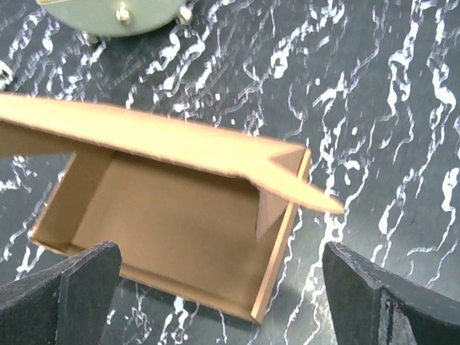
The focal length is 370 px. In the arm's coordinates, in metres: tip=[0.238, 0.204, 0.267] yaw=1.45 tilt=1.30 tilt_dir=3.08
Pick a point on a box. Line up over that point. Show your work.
Box: pixel (178, 189)
Spot straight below the gripper: (273, 322)
Error right in the image ≈ -0.110 m
Error up in the image ≈ 0.163 m
Image right, in the arm's axes = (cos(yaw), sin(yaw)) = (cos(1.45), sin(1.45)) = (0.121, 0.993)
Image up, in the arm's axes = (-sin(yaw), cos(yaw)) = (-0.993, 0.121)
Move = error right × image right + error up × image up = -0.110 × (0.121, 0.993) + 0.163 × (-0.993, 0.121) = (-0.175, -0.090) m
New position = tip + move = (0.238, 0.204) + (-0.175, -0.090) = (0.063, 0.114) m
Length of the move = √((-0.175)² + (-0.090)²) = 0.197 m
Lined up to begin with (within 0.02 m)? 0.197 ≥ 0.02, so no
